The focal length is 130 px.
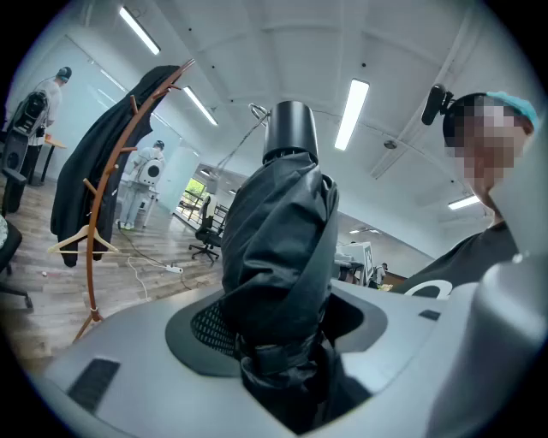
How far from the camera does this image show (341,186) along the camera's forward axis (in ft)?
10.004

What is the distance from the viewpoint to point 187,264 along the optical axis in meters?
1.828

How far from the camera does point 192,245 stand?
242.9 centimetres

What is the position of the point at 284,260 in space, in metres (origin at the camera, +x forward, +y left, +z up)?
(0.070, -0.005, -0.023)

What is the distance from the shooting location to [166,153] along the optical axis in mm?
2877

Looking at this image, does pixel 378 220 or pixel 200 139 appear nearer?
pixel 378 220

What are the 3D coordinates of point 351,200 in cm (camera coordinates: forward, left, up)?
(301.5, -194.9, 46.9)

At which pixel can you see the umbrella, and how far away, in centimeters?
(277, 248), 7.0 centimeters

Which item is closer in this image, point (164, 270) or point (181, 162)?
point (164, 270)

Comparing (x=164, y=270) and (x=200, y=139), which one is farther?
(x=200, y=139)

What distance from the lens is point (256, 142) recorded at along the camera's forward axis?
3.588m

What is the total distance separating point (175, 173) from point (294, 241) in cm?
498.6

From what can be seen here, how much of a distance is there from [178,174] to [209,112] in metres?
2.295

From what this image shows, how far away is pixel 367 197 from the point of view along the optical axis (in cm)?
292.0

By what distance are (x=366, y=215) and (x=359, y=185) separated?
801 mm

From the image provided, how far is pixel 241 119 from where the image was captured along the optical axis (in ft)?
10.293

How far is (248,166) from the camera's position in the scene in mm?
3698

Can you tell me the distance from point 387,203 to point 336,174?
63.07 inches
